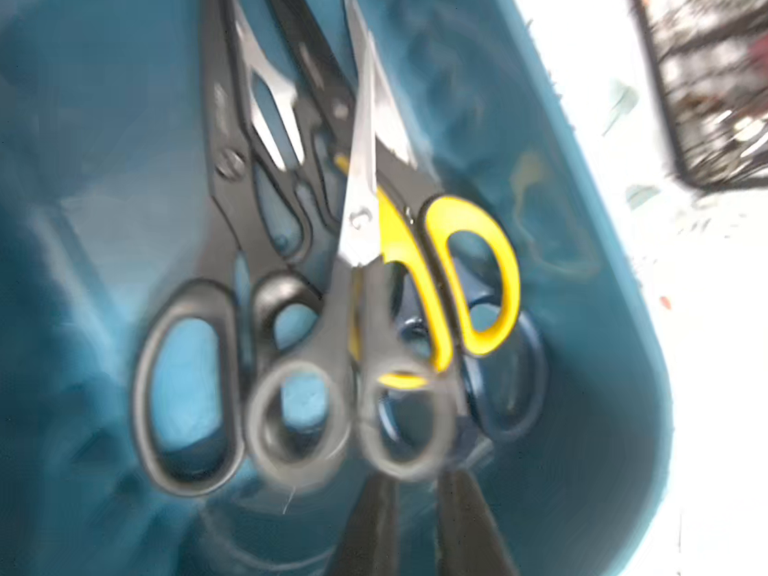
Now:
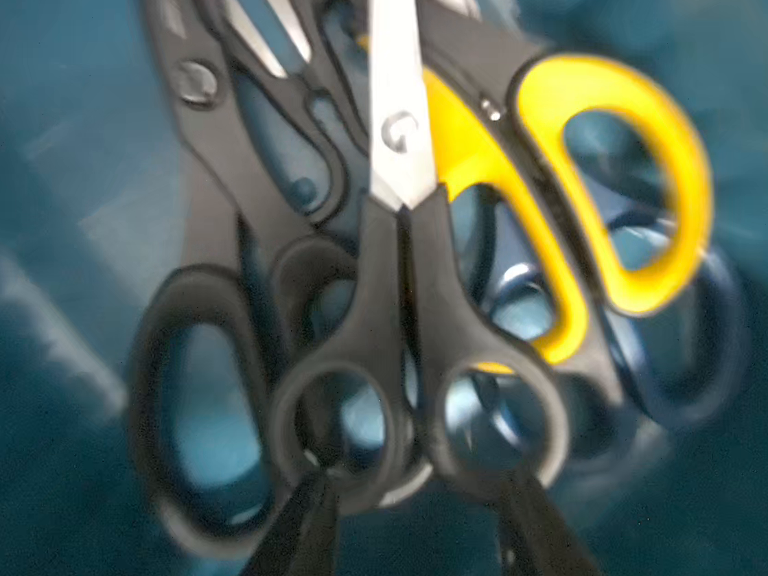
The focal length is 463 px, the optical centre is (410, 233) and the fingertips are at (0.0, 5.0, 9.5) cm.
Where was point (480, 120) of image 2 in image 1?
[403, 222]
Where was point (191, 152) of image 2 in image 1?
[216, 205]
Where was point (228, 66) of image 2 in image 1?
[251, 156]
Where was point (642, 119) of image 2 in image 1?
[490, 242]
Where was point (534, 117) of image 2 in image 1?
[434, 227]
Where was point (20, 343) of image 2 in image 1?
[52, 310]
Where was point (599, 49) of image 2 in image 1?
[473, 197]
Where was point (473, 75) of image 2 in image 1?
[401, 195]
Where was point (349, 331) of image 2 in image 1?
[316, 344]
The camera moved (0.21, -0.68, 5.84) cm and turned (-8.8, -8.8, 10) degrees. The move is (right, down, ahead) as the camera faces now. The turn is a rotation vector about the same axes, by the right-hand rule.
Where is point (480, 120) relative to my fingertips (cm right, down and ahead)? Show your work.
Same point in image 1: (403, 222)
Lens distortion: small, but non-square pixels can throw off triangulation
Estimated depth ≈ 9.0 cm
Right of the camera ≈ 1.3 cm
Down from the camera ≈ -2.0 cm
Offset = (right, down, depth) − fingertips = (1.3, -2.0, 9.0) − (0.0, 5.0, 9.5) = (1.3, -7.0, -0.5) cm
Is that point where the fingertips would close? no
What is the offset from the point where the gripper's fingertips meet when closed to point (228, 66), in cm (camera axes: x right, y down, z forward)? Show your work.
Same point in image 1: (251, 156)
Lens distortion: small
Without the rotation = (251, 156) rotated by (8.8, 8.8, -10) degrees = (306, 109)
Disparity in x = 306 − 228 = 78 px
Pixels from centre = 306 − 410 = -104 px
Depth = (focal length × move right − pixels from centre × move ahead) ÷ disparity = (463 × 0.21 − (-104) × 5.84) ÷ 78 = (97.23 − (-607.36)) ÷ 78 = 704.59 ÷ 78 = 9.0 cm
Right of the camera ≈ -3.6 cm
Down from the camera ≈ -3.1 cm
Offset = (right, down, depth) − fingertips = (-3.6, -3.1, 9.0) − (0.0, 5.0, 9.5) = (-3.6, -8.1, -0.5) cm
Is that point where the fingertips would close? no
